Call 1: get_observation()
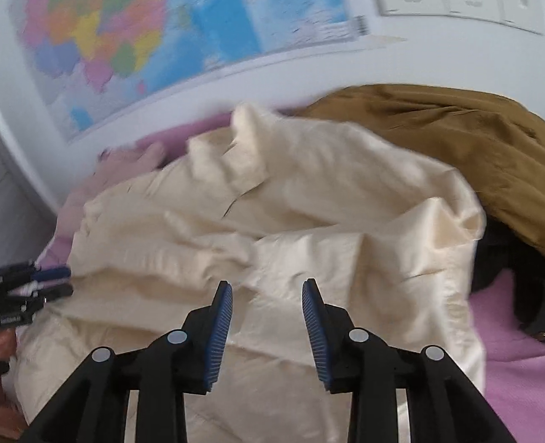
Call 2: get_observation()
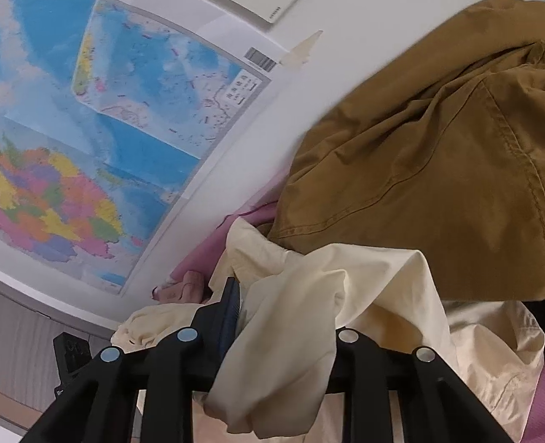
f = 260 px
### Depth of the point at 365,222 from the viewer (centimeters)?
approximately 16.9 centimetres

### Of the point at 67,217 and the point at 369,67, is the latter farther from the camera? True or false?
false

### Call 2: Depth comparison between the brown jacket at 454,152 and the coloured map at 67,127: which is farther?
the coloured map

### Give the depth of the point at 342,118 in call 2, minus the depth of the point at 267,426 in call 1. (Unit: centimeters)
11.2 centimetres

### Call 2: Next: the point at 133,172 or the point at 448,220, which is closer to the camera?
the point at 448,220

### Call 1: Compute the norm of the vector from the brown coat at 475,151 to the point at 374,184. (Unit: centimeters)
approximately 9.3 centimetres

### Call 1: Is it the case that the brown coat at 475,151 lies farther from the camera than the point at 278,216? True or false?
false

